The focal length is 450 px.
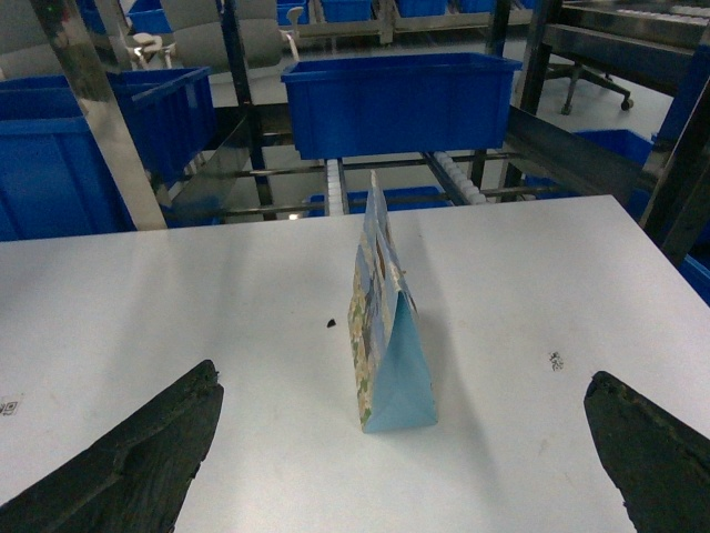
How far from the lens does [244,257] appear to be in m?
0.499

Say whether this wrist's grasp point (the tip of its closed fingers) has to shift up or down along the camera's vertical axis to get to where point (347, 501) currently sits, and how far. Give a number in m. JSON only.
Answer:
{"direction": "down", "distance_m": 0.130}

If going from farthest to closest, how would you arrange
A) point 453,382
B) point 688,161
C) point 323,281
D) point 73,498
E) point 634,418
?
point 688,161
point 323,281
point 453,382
point 634,418
point 73,498

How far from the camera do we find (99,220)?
597mm

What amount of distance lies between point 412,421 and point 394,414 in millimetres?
18

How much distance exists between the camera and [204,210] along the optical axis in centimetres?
75.4

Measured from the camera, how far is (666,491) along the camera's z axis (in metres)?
0.078

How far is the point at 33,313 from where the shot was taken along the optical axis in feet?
1.477

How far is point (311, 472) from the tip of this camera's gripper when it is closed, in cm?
25.0

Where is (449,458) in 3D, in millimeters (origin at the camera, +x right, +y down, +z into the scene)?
(63, 131, 320)

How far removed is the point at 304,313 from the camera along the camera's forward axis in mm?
433

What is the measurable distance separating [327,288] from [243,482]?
0.203m

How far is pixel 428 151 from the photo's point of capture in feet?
3.126

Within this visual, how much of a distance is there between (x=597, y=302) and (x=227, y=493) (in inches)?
14.48

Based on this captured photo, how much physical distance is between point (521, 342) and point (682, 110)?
37.1 cm

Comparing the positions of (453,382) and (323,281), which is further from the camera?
(323,281)

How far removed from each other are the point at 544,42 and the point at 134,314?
3.540 feet

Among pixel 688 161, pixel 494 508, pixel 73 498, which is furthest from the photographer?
pixel 688 161

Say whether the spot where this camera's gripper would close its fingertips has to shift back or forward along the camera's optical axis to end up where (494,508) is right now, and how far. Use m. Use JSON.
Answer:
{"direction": "forward", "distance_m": 0.193}

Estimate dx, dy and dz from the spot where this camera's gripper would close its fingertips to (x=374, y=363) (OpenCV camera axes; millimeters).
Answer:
(-1, 38, 211)

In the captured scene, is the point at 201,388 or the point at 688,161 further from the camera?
the point at 688,161

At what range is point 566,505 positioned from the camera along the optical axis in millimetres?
293

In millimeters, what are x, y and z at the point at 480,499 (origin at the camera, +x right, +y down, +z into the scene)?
(80, 151, 299)

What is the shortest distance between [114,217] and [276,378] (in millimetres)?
389

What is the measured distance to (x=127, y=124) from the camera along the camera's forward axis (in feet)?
1.502

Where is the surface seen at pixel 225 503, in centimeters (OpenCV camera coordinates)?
(-9.4, 15.6, 30.4)

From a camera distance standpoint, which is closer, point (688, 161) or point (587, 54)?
point (688, 161)
